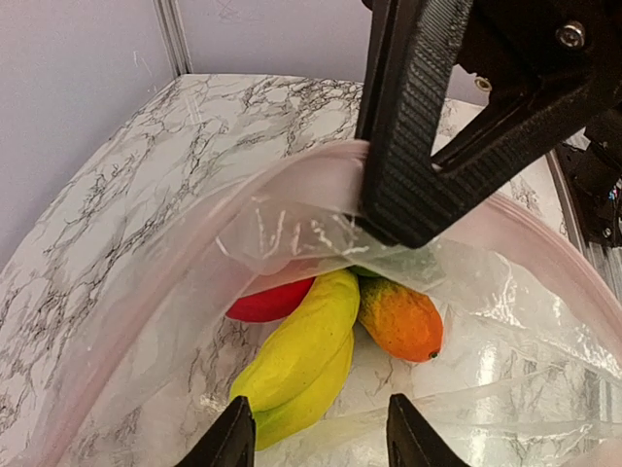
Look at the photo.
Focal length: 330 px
Given point (151,95) and point (336,421), return the one farther from the camera.
Answer: Point (151,95)
Given point (491,205) and point (186,206), return the one farther from the camera.
Answer: Point (186,206)
Given point (315,234) and point (190,12), return the one farther from the camera.
Answer: Point (190,12)
In this photo, does point (425,54) lie less than 90 mm from the point the shot was taken from?
Answer: Yes
How far apart, point to point, are point (491,205) and point (425,54)?
Answer: 37 mm
